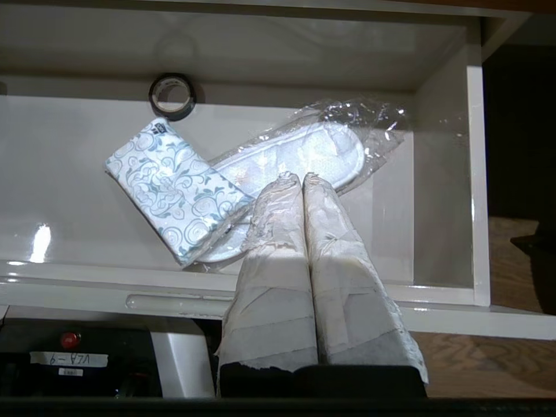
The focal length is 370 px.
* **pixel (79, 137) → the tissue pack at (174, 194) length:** 0.20 m.
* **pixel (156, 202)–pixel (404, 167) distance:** 0.33 m.
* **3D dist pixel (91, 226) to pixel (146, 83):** 0.22 m.
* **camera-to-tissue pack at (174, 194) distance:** 0.43 m.
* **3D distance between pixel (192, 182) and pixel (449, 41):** 0.32 m.
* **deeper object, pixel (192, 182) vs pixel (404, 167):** Pixel (404, 167).
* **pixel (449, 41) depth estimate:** 0.40 m.
